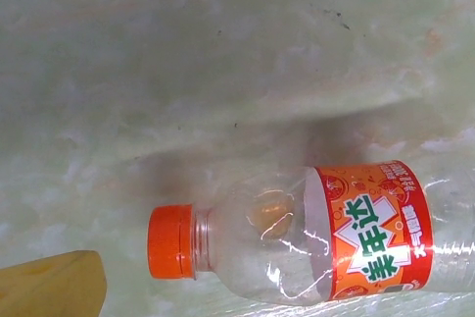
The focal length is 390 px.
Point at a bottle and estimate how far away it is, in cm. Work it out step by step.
Position in the image: (306, 236)
Opposite edges: (330, 168), (342, 299)
Size in the image = √((342 − 330)² + (299 − 168)²) = 132 px
Physical size ≈ 5.3 cm
Depth = focal length × physical size / size in the image = 390 × 5.3 / 132 = 15.7 cm
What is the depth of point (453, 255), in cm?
15.4
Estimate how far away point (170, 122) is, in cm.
19.2
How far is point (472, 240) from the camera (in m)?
0.16
